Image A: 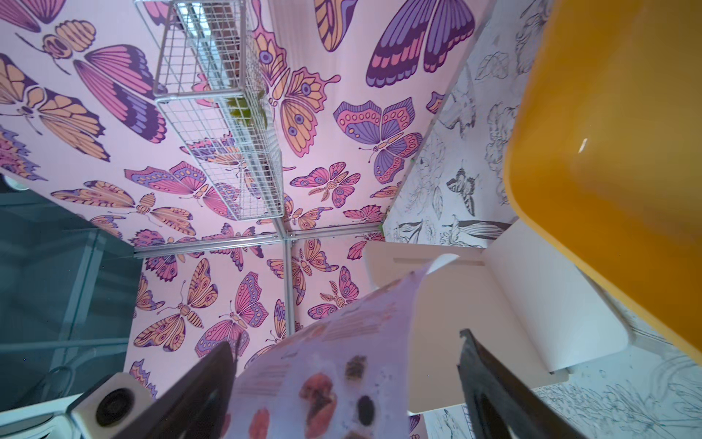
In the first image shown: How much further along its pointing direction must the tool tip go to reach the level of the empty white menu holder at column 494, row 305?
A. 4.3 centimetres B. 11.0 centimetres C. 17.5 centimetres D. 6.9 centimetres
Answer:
C
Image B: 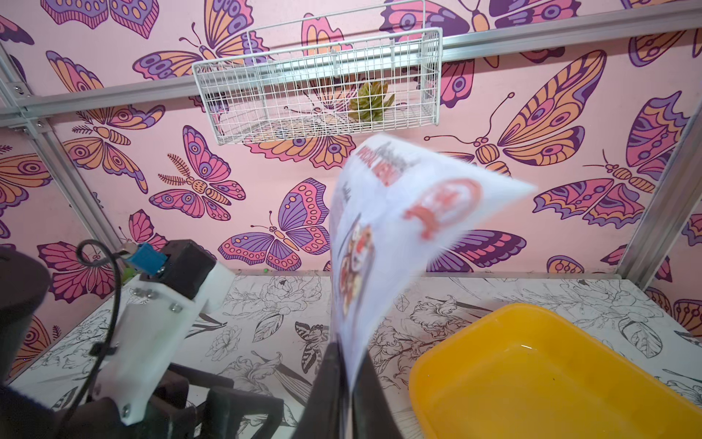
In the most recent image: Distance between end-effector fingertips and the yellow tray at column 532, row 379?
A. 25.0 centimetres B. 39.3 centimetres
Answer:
B
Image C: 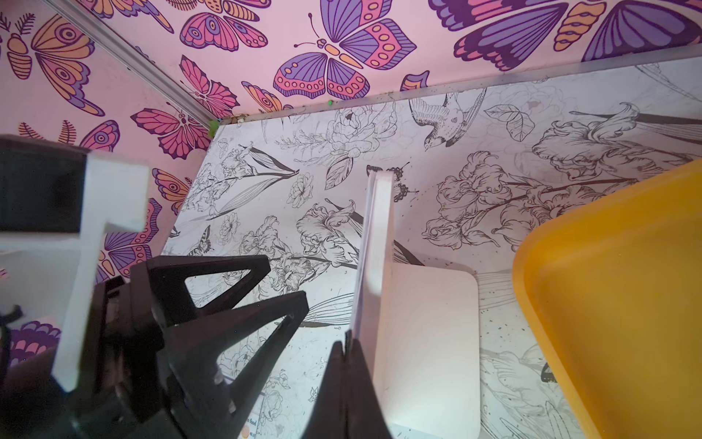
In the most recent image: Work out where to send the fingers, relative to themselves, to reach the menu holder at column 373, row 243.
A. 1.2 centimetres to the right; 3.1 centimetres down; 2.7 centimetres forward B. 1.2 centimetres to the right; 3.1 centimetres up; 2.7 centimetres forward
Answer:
B
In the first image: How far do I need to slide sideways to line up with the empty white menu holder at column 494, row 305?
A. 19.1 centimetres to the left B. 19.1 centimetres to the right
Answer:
B
